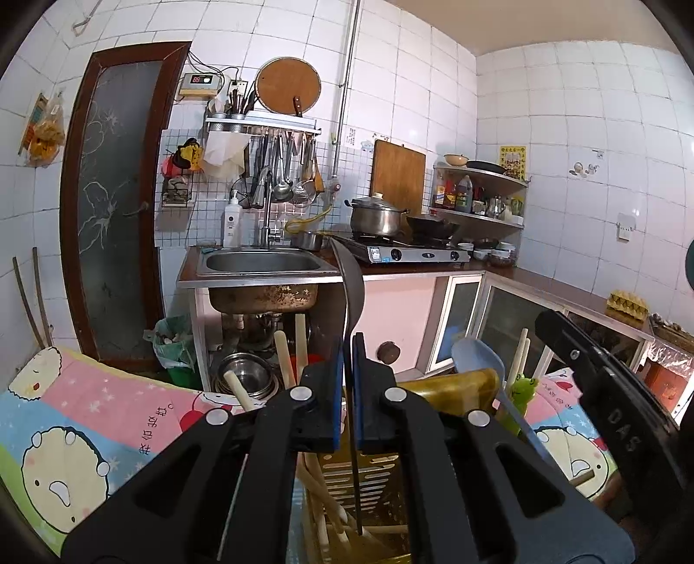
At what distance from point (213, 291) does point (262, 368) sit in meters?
0.409

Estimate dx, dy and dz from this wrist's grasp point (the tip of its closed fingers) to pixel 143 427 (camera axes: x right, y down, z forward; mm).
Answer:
(-234, 139, 73)

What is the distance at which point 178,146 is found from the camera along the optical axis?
89.6 centimetres

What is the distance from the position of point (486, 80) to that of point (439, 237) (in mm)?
1794

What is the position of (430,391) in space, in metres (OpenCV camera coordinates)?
(0.048, 0.066, 0.139)

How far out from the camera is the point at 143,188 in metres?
0.990

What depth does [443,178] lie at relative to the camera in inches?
71.53

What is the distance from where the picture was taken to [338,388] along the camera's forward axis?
8.7 centimetres

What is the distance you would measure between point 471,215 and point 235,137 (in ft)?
5.037

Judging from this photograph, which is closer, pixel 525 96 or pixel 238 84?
pixel 238 84

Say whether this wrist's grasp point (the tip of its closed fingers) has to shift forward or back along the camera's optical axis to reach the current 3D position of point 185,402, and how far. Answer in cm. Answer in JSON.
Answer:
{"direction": "forward", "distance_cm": 13.4}

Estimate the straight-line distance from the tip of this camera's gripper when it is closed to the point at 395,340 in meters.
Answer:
1.249

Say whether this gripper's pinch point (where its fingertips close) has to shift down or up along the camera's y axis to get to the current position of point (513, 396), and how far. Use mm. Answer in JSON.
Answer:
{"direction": "down", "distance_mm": 48}

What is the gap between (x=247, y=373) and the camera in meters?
1.047

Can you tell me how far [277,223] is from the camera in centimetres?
133.3

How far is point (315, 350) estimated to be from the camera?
126.0cm

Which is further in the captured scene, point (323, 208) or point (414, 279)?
point (323, 208)

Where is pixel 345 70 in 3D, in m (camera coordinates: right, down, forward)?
(-0.008, -1.229, 1.262)

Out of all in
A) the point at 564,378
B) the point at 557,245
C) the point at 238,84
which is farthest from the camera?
the point at 557,245

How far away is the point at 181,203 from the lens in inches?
37.80

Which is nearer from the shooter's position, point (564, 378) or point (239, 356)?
point (564, 378)

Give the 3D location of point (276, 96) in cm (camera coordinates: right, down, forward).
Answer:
(-37.3, -94.6, 114.3)

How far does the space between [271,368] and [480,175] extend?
1795mm

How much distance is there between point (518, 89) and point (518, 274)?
5.217ft

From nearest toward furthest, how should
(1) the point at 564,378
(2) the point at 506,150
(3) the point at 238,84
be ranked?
(1) the point at 564,378, (3) the point at 238,84, (2) the point at 506,150

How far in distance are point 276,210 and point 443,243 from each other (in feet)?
3.022

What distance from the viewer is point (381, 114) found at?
148.2 centimetres
